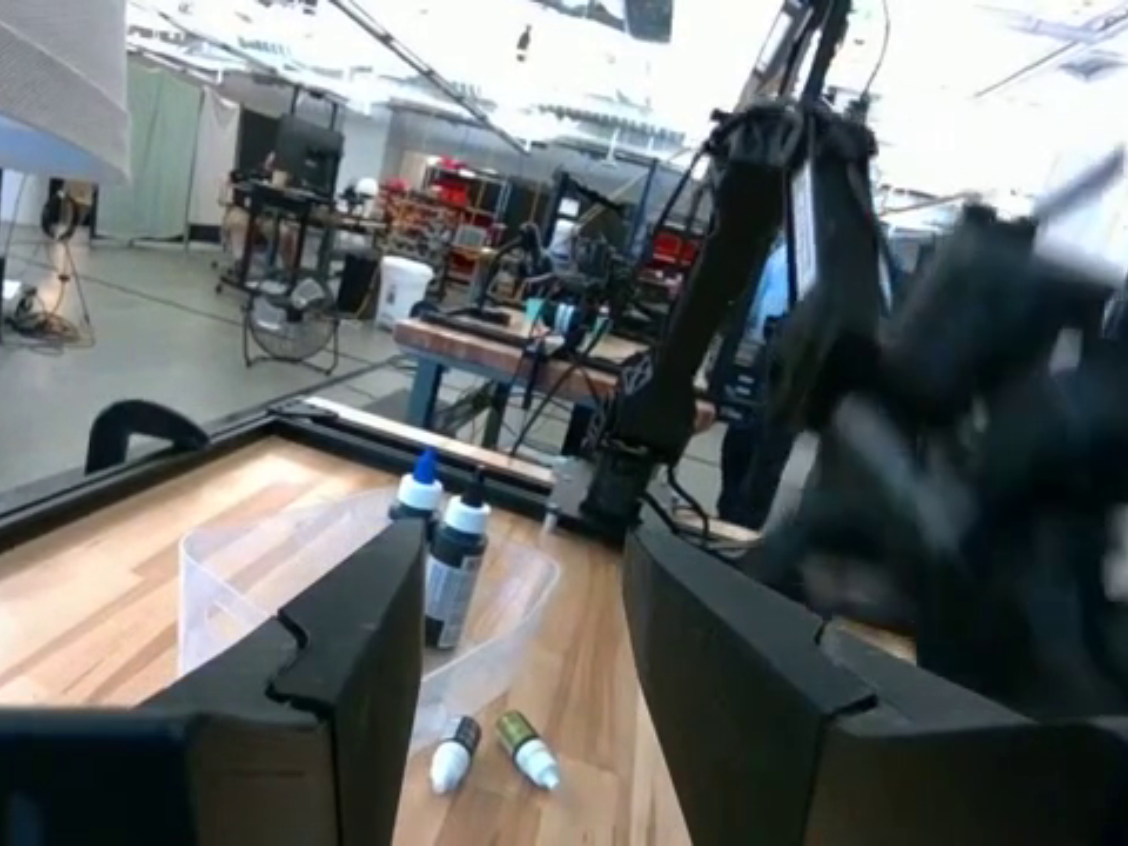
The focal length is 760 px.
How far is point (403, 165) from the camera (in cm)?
566.6
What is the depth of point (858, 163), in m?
0.507
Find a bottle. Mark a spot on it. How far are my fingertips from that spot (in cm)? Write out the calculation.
Where the fingertips would meet: pixel (541, 563), depth: about 11.0 cm
Bottle: pixel (520, 739), depth: about 42.8 cm
Forward = object depth - fingertip depth = 42.8 - 11.0 = 31.8 cm
Right of the fingertips: about 1.8 cm
Down from the fingertips: about 15.5 cm
Distance = sqrt(forward^2 + right^2 + down^2) = sqrt(31.8^2 + 1.8^2 + 15.5^2) = 35.4 cm
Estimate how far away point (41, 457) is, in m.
2.908
